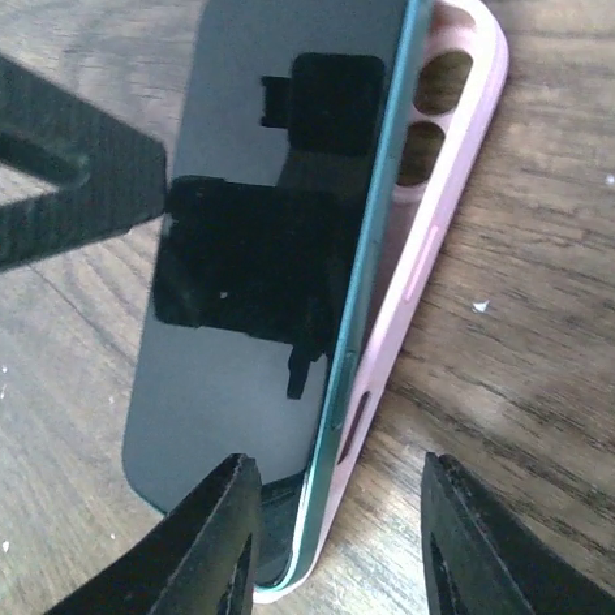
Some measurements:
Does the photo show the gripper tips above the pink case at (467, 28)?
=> No.
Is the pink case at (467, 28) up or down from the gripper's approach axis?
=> Up.
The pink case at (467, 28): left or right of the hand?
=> Right.
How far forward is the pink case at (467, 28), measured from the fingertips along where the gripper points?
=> About 5.8 centimeters.
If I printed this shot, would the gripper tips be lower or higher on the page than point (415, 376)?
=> Lower.
